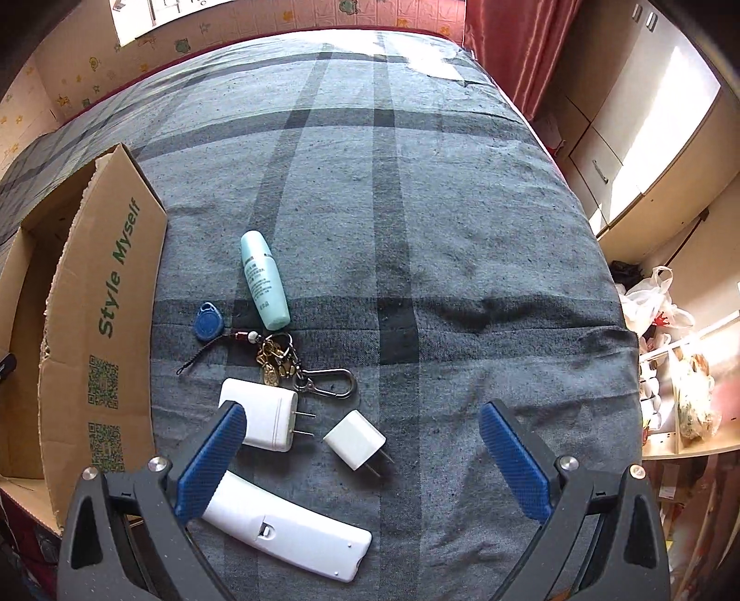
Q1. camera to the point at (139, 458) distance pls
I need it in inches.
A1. It's roughly 5.5 in from the lens.

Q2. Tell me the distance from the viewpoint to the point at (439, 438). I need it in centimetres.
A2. Estimated at 17.7 cm.

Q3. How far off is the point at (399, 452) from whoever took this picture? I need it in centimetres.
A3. 17.4 cm from the camera.

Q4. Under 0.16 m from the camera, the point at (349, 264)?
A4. No

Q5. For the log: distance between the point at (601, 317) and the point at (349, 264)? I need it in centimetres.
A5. It comes to 23.8 cm.

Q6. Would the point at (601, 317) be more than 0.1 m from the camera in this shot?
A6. Yes

